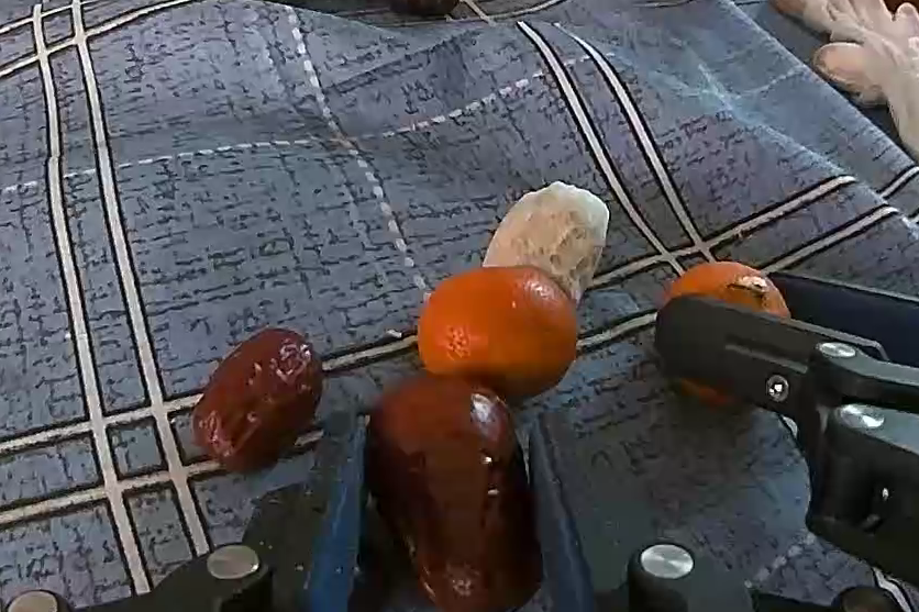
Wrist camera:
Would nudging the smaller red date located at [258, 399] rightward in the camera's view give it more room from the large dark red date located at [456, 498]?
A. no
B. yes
A
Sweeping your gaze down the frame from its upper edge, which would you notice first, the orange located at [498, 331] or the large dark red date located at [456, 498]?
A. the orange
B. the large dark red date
A
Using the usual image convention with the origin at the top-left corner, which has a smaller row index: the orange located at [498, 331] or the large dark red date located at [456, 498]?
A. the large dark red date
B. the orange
B
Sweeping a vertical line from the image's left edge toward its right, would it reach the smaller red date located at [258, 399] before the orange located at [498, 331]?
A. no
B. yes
B
